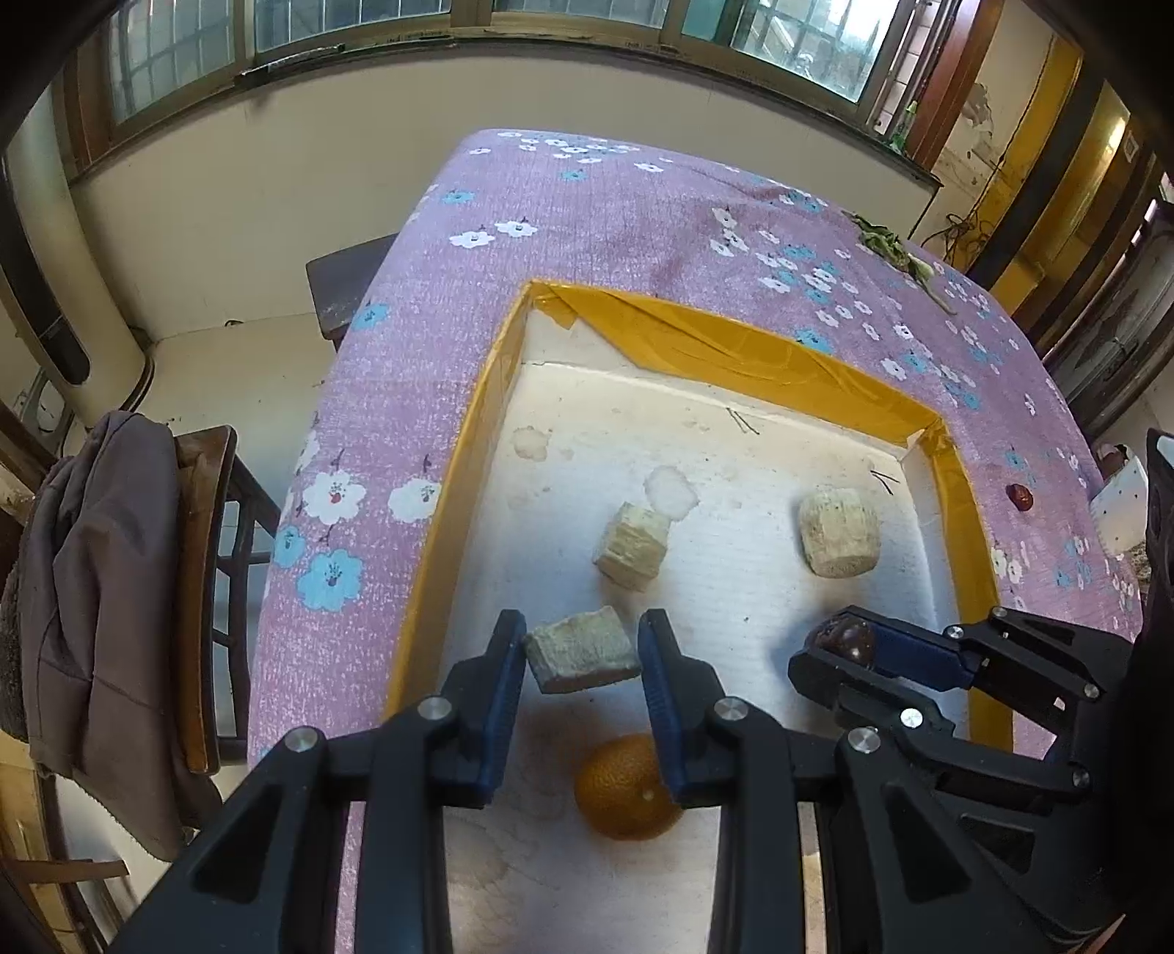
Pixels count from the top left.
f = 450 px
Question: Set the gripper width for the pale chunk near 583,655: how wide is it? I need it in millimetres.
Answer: 25 millimetres.

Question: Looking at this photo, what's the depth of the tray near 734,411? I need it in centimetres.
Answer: 19.9 centimetres.

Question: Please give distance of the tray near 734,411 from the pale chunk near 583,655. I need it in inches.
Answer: 5.7 inches.

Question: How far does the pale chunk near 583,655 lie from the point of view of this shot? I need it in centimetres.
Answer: 10.2 centimetres.

